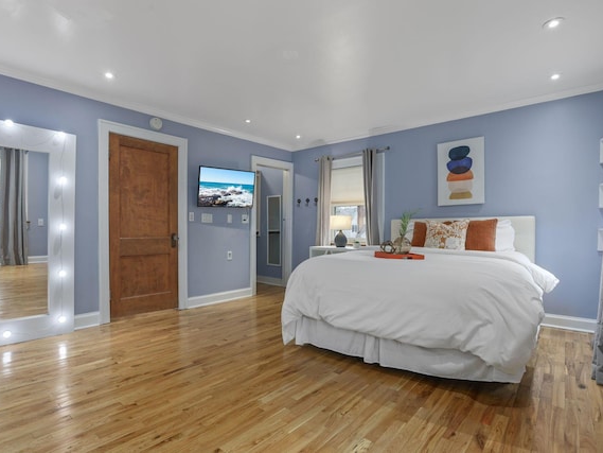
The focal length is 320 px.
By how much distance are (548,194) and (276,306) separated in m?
3.50

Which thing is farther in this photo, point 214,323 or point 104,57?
point 214,323

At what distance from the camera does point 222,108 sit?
3982 millimetres

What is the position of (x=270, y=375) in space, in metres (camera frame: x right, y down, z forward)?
(-0.23, 1.07, 2.34)

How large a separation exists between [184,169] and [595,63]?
443 cm

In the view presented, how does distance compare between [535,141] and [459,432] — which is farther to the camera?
[535,141]

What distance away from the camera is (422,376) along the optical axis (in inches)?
93.6

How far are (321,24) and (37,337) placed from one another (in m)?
3.75

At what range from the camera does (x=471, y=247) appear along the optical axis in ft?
11.8

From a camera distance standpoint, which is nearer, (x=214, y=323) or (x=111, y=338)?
(x=111, y=338)

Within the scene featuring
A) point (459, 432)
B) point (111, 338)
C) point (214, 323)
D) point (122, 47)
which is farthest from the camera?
point (214, 323)

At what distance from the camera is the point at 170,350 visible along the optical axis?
279 cm

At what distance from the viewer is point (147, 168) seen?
4002 millimetres

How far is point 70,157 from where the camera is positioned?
3.28 meters

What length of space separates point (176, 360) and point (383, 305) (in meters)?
1.69

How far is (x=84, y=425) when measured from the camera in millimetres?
1686

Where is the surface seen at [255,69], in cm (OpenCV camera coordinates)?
(-43, -145, 299)

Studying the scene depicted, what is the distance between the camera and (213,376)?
90.7 inches

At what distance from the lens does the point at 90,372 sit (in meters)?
2.32

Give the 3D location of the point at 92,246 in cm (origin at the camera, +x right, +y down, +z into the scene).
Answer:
(-230, 22, 349)

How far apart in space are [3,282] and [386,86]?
419 cm

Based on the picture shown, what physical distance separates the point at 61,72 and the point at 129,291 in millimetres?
2406

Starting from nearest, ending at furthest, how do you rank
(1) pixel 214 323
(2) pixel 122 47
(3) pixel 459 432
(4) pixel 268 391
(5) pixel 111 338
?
(3) pixel 459 432 → (4) pixel 268 391 → (2) pixel 122 47 → (5) pixel 111 338 → (1) pixel 214 323
